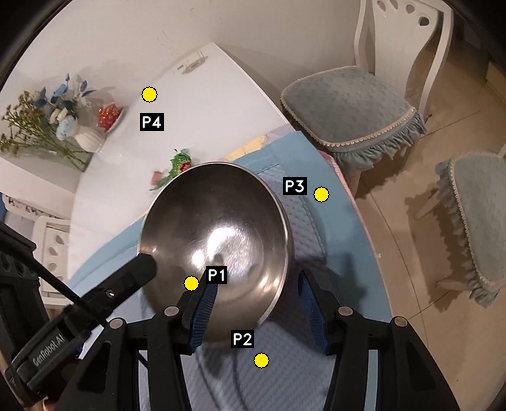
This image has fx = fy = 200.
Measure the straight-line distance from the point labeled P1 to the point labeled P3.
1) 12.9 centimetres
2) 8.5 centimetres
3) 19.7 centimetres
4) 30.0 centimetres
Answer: 1) 12.9 centimetres
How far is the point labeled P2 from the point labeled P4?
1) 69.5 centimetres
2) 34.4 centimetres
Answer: 1) 69.5 centimetres
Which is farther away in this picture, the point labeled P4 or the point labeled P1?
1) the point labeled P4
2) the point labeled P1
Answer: 1) the point labeled P4
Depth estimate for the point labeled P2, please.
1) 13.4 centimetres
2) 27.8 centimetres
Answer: 1) 13.4 centimetres
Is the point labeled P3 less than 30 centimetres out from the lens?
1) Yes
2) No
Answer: 1) Yes
